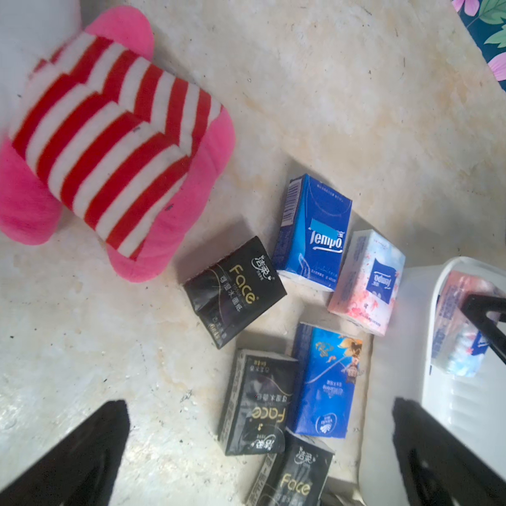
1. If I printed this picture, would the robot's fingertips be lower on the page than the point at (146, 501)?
No.
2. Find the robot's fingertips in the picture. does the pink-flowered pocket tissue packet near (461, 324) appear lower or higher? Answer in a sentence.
The pink-flowered pocket tissue packet near (461, 324) is higher in the picture.
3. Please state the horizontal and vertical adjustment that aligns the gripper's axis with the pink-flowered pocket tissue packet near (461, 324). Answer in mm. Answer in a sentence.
It's 163 millimeters to the right and 67 millimeters down.
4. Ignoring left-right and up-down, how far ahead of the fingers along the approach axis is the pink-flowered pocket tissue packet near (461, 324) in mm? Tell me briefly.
Around 123 millimeters forward.
